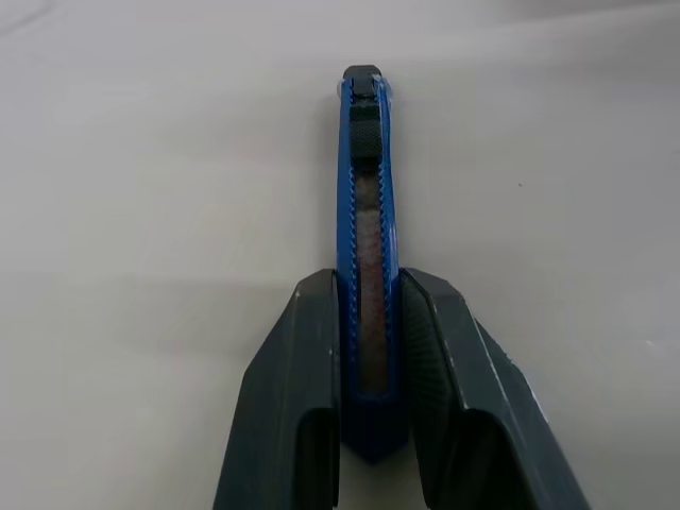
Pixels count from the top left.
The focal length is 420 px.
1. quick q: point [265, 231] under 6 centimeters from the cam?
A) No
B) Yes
A) No
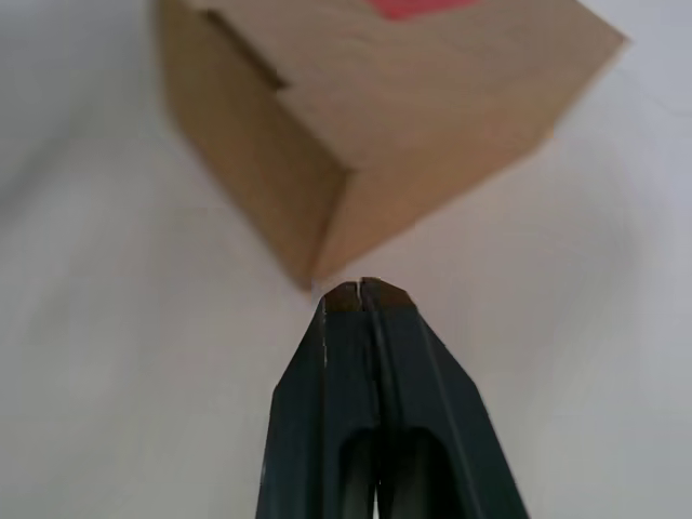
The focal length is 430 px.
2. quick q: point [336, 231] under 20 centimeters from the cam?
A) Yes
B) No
A) Yes
